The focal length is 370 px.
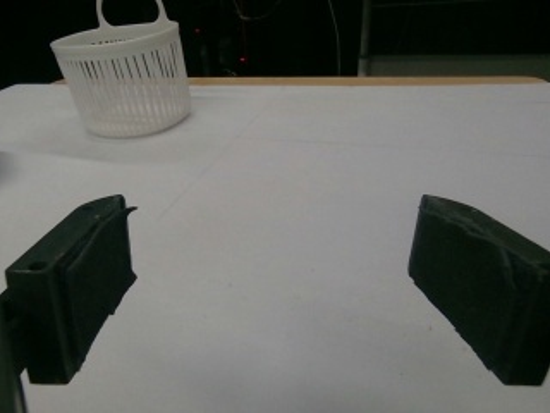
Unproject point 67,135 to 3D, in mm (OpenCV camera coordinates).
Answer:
(-234, -81, 402)

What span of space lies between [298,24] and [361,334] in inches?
67.63

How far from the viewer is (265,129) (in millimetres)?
363

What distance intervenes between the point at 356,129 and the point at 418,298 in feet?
0.639

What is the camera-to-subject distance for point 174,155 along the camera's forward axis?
0.333m

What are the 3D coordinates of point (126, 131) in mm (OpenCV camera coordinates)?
(-152, -76, 368)

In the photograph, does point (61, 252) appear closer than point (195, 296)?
Yes

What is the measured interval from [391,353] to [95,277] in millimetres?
135

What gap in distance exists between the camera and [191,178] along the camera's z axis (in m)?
0.297

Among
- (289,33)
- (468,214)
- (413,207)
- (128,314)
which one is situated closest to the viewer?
(468,214)

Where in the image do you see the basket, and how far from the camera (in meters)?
(126,81), 0.338 meters

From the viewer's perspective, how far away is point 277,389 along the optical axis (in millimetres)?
153

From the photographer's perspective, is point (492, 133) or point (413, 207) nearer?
point (413, 207)

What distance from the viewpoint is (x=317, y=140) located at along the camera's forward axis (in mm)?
335

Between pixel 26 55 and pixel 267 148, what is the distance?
1.408m

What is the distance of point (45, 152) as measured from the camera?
368mm

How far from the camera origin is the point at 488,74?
1.514 metres

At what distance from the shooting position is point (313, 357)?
0.165m
